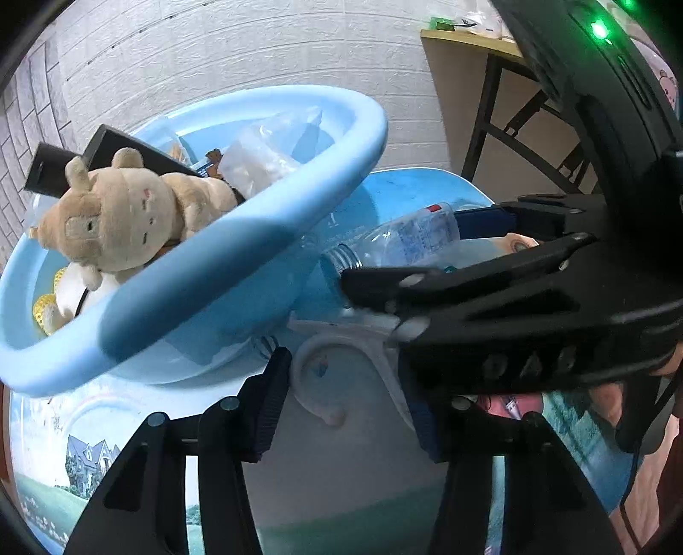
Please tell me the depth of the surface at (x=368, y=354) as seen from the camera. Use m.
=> 0.126m
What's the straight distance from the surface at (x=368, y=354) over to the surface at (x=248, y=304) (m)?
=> 0.063m
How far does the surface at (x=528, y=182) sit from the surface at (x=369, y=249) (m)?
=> 1.280m
